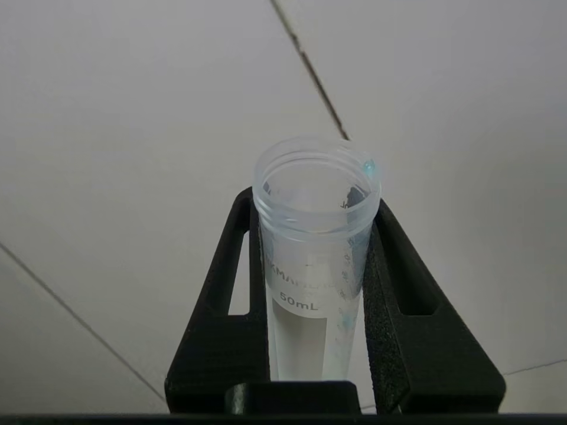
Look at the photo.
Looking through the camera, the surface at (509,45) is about 0.280 m away.
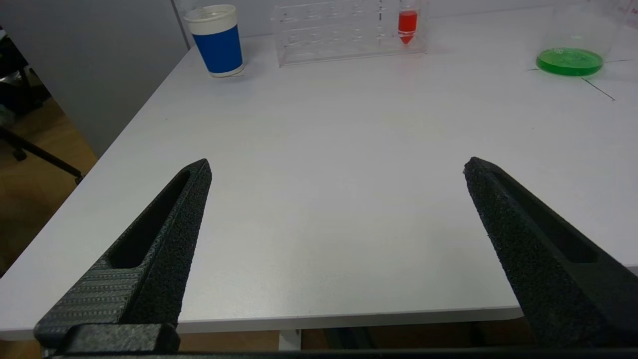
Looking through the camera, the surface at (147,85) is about 0.820 m away.
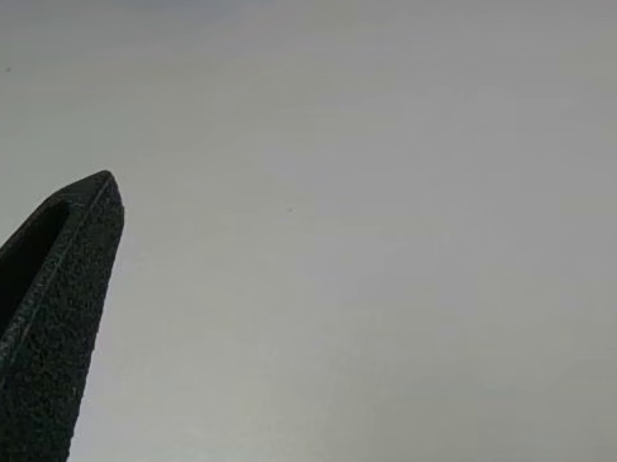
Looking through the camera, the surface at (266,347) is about 0.277 m away.
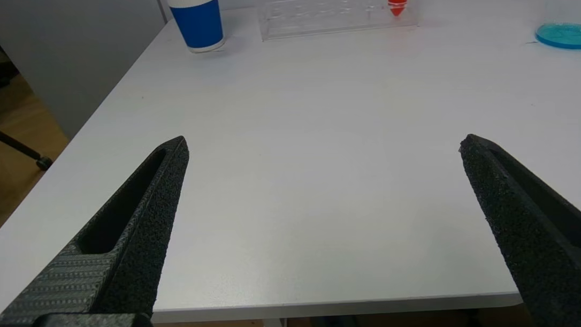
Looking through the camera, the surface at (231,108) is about 0.394 m away.
